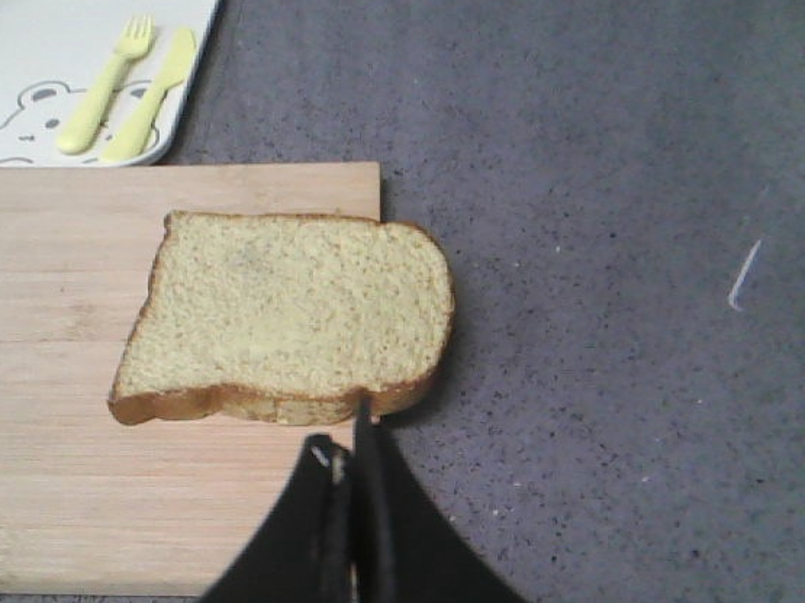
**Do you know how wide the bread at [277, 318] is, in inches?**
5.5 in

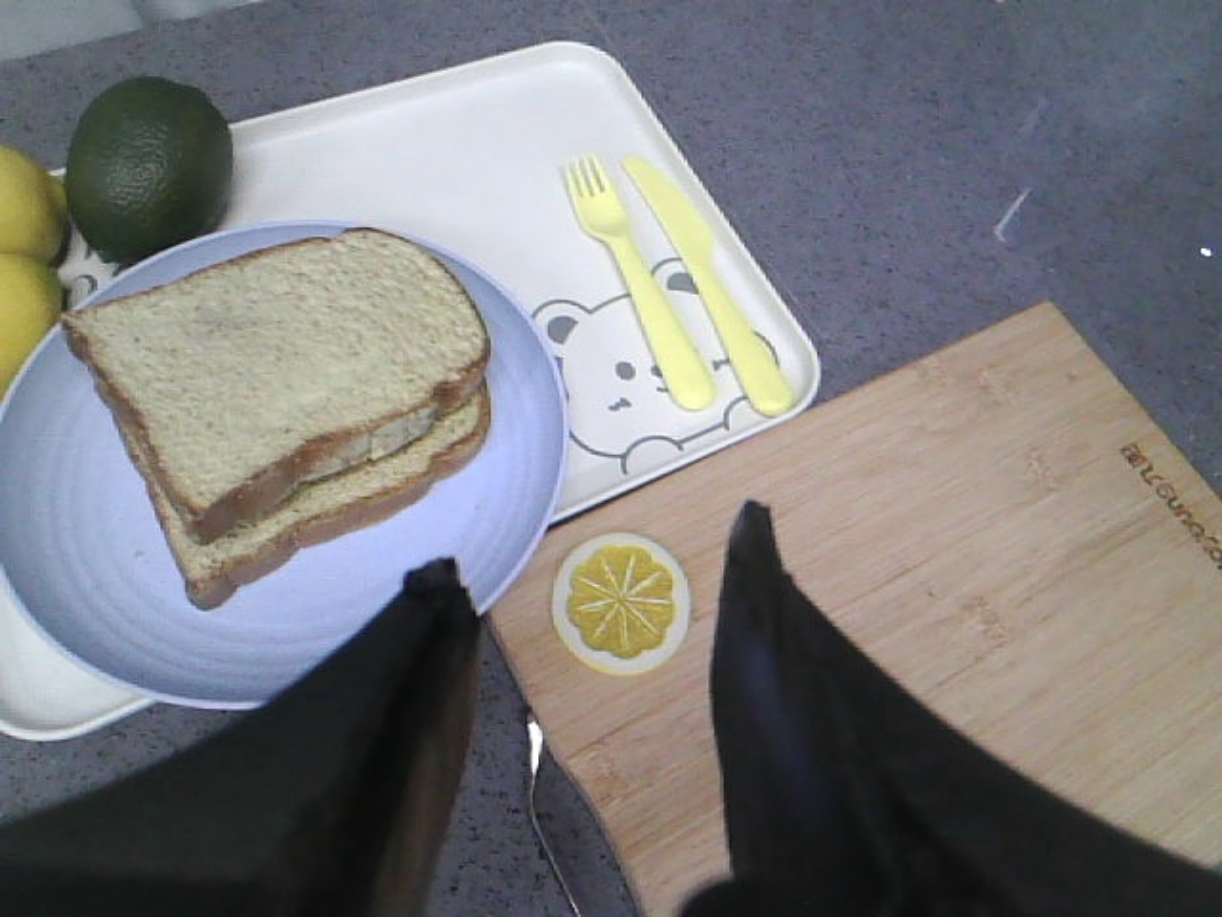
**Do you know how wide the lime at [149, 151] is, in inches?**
2.9 in

